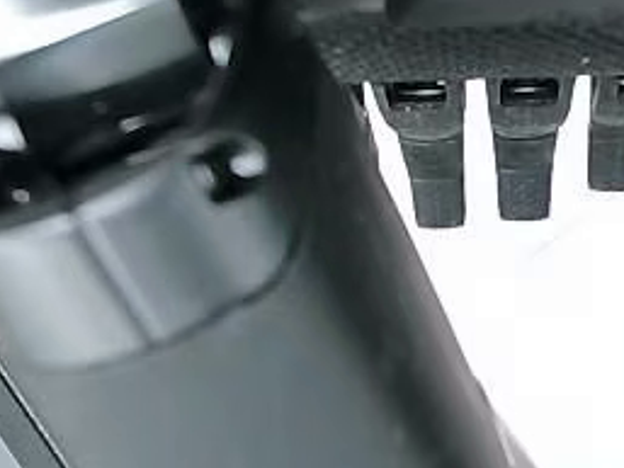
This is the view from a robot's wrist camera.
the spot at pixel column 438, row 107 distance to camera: 12.6 centimetres
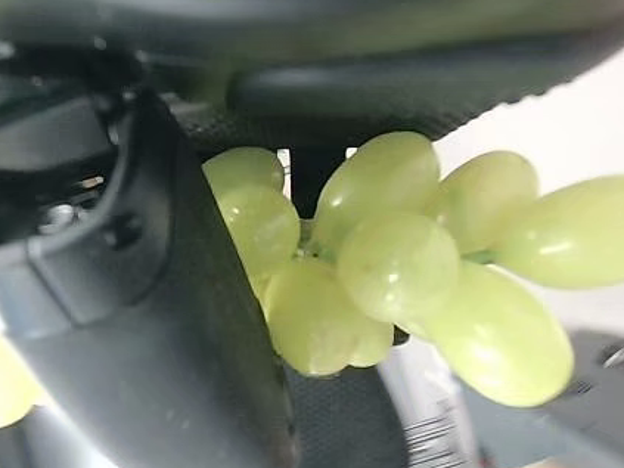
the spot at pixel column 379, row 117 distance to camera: 8.9 centimetres
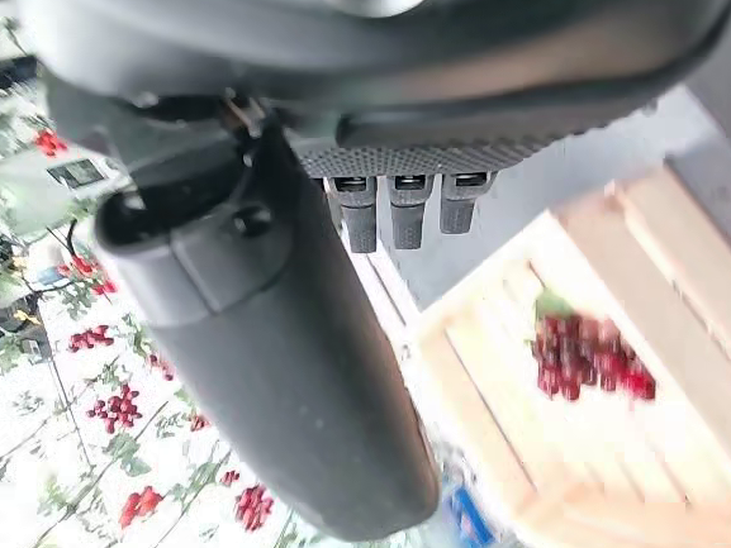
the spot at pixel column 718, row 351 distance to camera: 28.6 centimetres
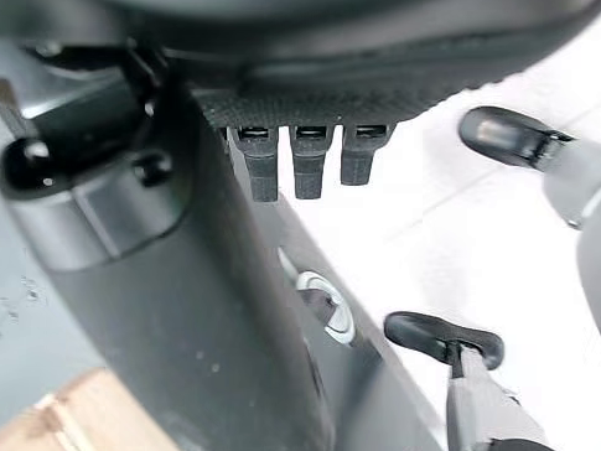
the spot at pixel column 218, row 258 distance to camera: 6.4 centimetres
